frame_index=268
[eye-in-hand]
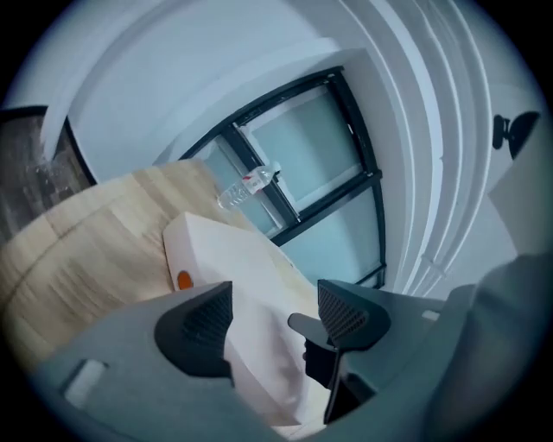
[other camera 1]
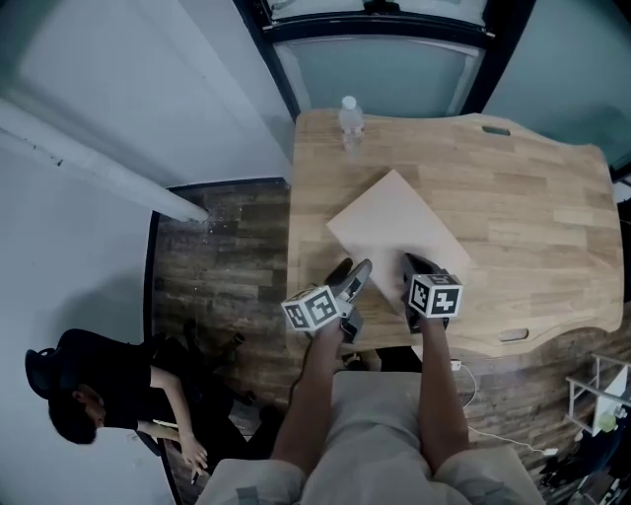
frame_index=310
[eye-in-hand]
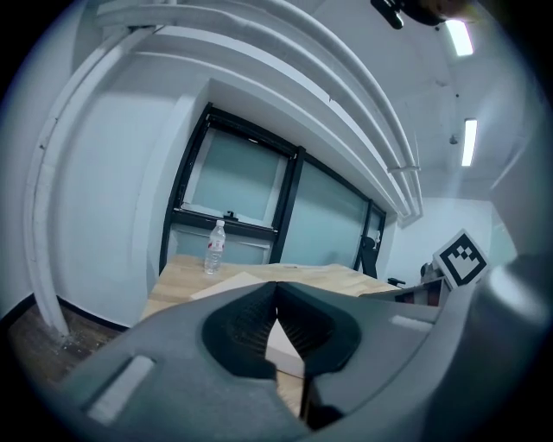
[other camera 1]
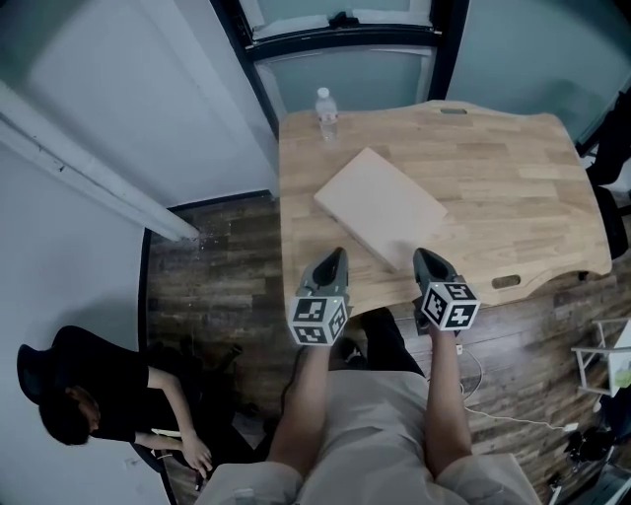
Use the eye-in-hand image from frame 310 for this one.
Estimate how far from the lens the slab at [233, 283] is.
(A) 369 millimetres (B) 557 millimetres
A
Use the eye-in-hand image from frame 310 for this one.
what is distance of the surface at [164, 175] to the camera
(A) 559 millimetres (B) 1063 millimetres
A
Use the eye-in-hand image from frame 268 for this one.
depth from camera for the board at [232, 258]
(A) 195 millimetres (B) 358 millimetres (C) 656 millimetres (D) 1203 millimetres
A
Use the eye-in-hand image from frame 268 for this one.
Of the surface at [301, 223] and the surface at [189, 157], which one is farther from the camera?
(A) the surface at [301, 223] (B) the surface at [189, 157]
A
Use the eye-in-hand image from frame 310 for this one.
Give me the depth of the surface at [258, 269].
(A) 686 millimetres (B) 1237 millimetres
A
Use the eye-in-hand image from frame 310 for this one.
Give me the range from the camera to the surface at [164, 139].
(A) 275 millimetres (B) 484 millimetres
B
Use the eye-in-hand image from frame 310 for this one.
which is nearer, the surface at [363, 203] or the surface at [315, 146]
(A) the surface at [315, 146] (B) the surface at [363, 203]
A
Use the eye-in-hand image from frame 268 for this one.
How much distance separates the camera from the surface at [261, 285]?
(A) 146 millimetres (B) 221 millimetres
B
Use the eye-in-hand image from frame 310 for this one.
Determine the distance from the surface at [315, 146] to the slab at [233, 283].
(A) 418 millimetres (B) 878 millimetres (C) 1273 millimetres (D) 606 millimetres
C
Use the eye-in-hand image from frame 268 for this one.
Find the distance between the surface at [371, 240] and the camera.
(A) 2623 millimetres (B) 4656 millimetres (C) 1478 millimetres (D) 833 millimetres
C
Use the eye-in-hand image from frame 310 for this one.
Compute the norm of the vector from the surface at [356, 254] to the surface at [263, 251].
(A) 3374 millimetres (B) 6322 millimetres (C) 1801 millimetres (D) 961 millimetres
C
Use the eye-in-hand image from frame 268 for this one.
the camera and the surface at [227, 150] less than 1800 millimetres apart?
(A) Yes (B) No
A
